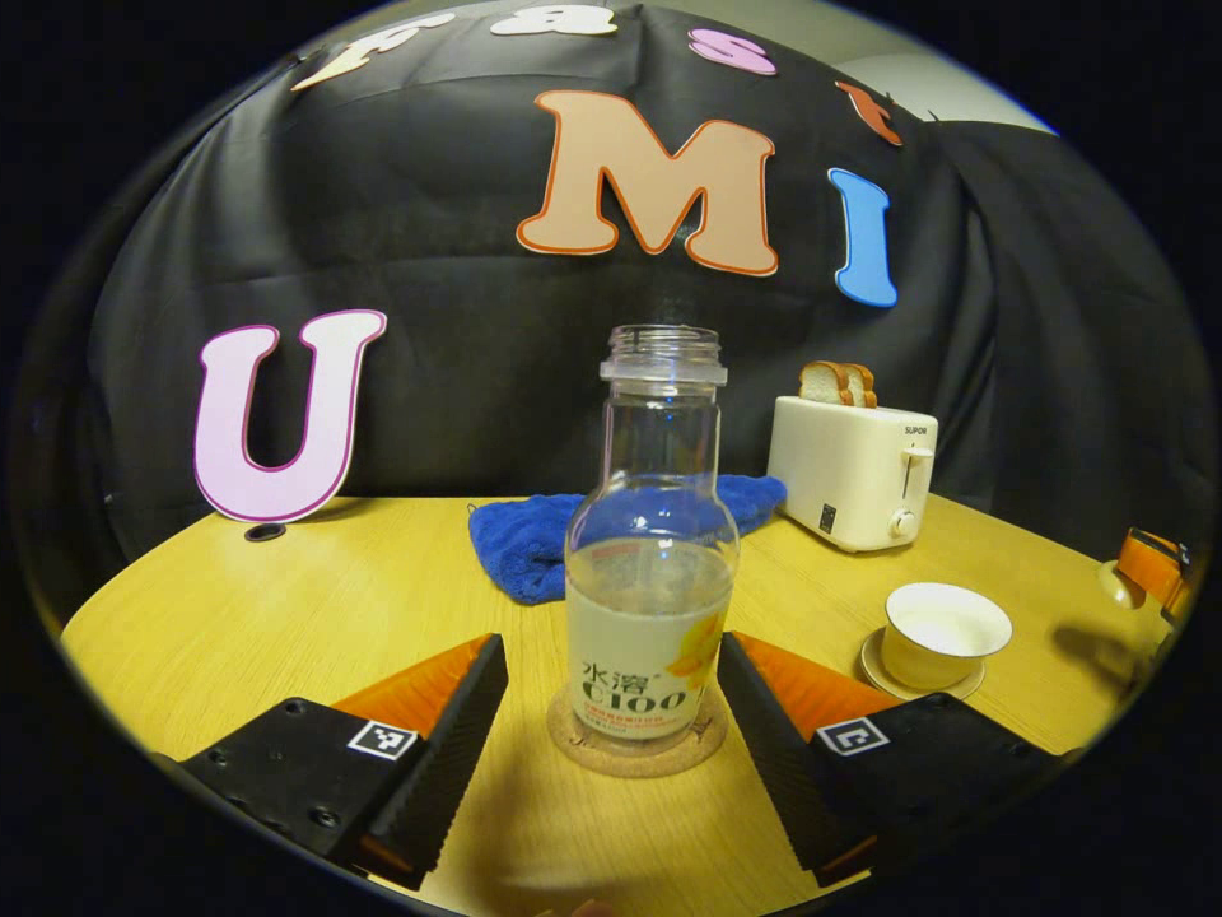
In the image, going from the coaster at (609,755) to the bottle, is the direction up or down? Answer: up
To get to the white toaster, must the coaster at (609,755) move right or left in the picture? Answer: right
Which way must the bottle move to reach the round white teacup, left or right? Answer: right
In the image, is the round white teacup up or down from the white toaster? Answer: down
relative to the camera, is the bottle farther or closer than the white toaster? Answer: closer
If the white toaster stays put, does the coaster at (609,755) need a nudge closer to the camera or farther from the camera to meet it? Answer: farther
